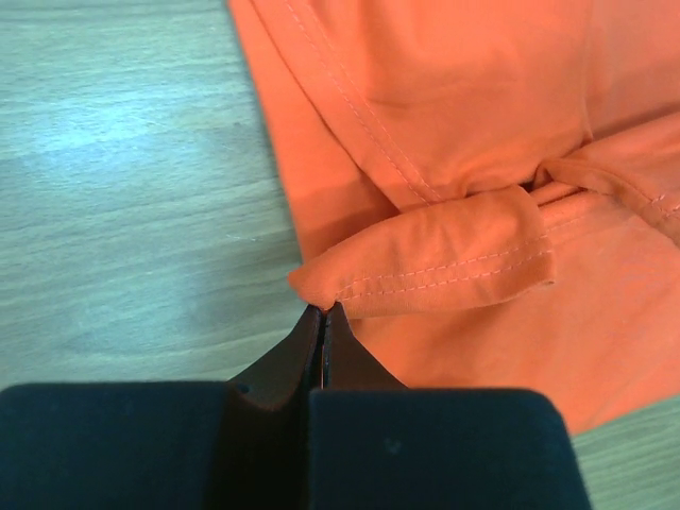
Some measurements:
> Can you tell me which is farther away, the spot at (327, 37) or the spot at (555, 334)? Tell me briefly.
Probably the spot at (555, 334).
